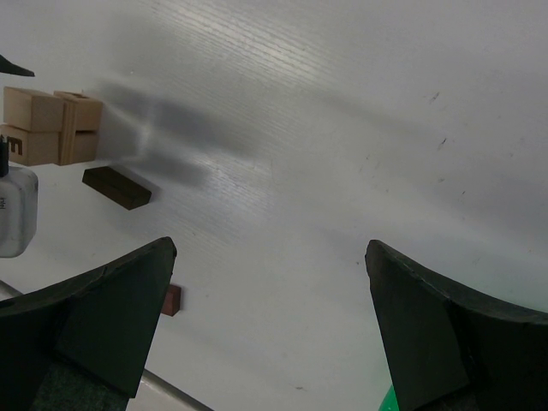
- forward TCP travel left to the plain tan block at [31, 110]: 14.7 cm
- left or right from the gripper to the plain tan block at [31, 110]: left
